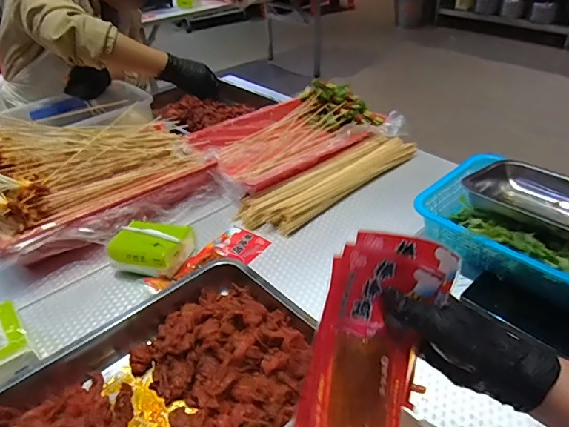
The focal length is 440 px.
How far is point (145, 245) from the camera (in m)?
0.656
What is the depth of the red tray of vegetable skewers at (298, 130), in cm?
93.4
